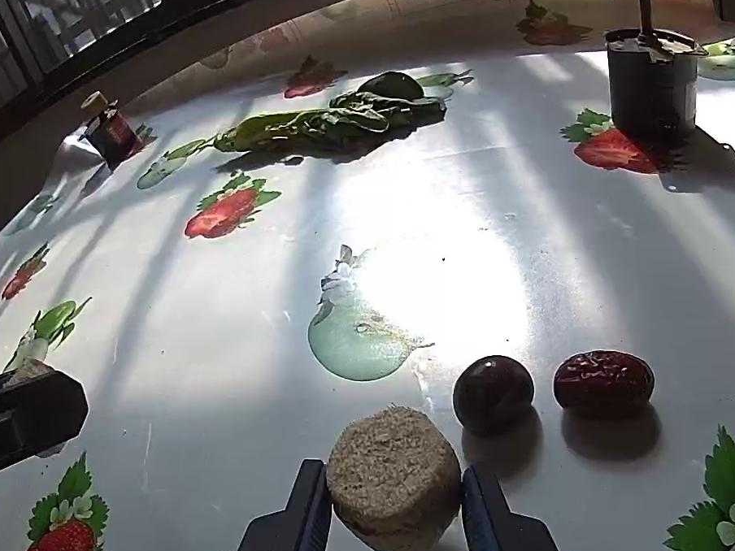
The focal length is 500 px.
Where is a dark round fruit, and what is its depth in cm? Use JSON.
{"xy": [496, 390], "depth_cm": 15.1}
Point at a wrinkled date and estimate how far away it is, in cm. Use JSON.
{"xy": [595, 383], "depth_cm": 14.2}
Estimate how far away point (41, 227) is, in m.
0.49
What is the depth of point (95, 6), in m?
1.06
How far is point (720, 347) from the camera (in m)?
0.15
